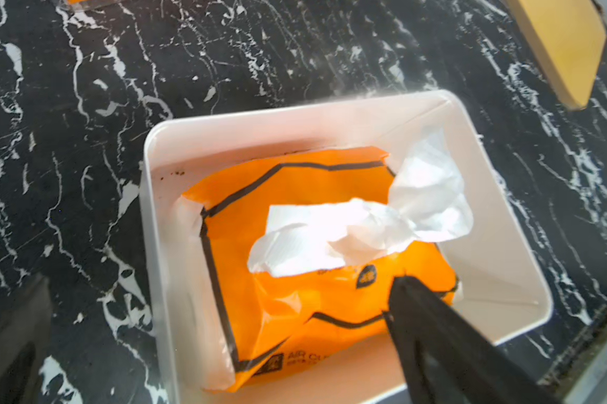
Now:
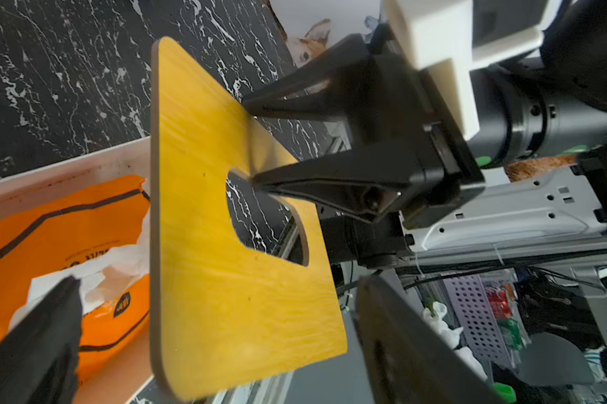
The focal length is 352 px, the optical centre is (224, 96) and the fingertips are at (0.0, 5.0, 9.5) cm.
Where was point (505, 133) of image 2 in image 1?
out of view
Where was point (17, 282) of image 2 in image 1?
[256, 219]
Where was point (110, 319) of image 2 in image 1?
[351, 289]
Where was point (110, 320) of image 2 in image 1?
[352, 291]
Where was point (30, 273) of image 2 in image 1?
[267, 213]
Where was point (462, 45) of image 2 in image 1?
out of view
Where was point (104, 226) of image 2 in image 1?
[343, 190]
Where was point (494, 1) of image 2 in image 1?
out of view
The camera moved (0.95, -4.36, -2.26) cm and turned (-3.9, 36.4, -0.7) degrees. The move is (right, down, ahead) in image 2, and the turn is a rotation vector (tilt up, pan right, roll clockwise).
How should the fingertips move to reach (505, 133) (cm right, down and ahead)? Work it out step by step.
In image 1: out of view, so can't triangulate
Depth ≈ 20.1 cm
Right of the camera = (x − centre x) × depth / focal length = (505 − 224) × 20.1 / 352 = 16.0 cm
Down from the camera = (y − centre y) × depth / focal length = (133 − 96) × 20.1 / 352 = 2.1 cm
Offset = (right, down, depth) − fingertips = (16.0, 2.1, 20.1) − (0.0, 5.0, 9.5) = (16.0, -2.9, 10.6) cm
Between the fingers? no
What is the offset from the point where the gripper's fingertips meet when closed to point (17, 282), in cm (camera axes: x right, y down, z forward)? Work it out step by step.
In image 1: (256, 219)
Lens distortion: small
With the camera's turn undone = (256, 219) rotated by (3.9, -36.4, 0.7) degrees = (11, 209)
Disparity in y = 209 − 282 = -73 px
Pixels from centre = 209 − 96 = 113 px
Depth = (focal length × move down − pixels from centre × move ahead) / disparity = (352 × (-4.36) − 113 × (-2.26)) / (-73) = (-1534.72 − (-255.38)) / (-73) = -1279.34 / (-73) = 17.5 cm
Right of the camera ≈ -10.3 cm
Down from the camera ≈ 8.7 cm
Offset = (right, down, depth) − fingertips = (-10.3, 8.7, 17.5) − (0.0, 5.0, 9.5) = (-10.3, 3.7, 8.0) cm
Between the fingers? no
